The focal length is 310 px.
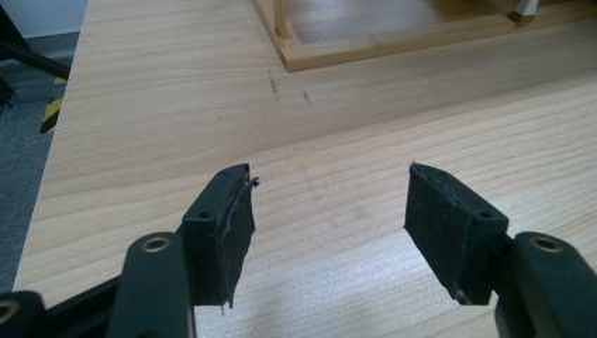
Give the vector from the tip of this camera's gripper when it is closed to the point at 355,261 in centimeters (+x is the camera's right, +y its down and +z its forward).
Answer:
(1.8, 3.7, 3.3)

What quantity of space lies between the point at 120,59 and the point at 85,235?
0.531 ft

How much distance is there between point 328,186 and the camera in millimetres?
173

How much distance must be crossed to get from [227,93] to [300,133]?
67 mm

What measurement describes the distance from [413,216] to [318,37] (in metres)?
0.21

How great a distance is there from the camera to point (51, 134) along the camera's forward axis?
3.380ft

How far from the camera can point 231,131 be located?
200 mm

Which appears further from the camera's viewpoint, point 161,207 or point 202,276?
point 161,207

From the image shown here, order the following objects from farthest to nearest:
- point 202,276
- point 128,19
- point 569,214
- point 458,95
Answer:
1. point 128,19
2. point 458,95
3. point 569,214
4. point 202,276

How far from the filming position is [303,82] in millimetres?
233

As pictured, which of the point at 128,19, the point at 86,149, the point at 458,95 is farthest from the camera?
the point at 128,19

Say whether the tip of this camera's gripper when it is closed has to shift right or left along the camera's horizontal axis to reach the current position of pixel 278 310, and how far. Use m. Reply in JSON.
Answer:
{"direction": "left", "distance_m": 0.019}

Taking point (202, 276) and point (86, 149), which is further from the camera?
point (86, 149)

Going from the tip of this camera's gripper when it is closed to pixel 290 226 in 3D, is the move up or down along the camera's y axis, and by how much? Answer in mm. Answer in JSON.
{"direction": "down", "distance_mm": 22}

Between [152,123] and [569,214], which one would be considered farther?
[152,123]

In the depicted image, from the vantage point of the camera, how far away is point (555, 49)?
267 millimetres

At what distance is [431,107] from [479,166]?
55mm

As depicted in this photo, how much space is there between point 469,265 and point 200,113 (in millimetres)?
187

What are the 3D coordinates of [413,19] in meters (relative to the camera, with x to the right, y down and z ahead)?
(0.109, -0.143, 0.289)

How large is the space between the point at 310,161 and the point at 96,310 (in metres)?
0.14

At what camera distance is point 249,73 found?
0.24 metres

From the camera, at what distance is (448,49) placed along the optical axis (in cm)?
26.4

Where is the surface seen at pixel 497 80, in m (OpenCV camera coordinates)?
(0.156, -0.069, 0.237)

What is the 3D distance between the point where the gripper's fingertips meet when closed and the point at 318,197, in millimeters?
56

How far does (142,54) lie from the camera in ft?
0.84

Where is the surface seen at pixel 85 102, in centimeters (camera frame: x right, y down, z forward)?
(-15.4, -4.8, 21.8)

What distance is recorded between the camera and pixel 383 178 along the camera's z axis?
0.582ft
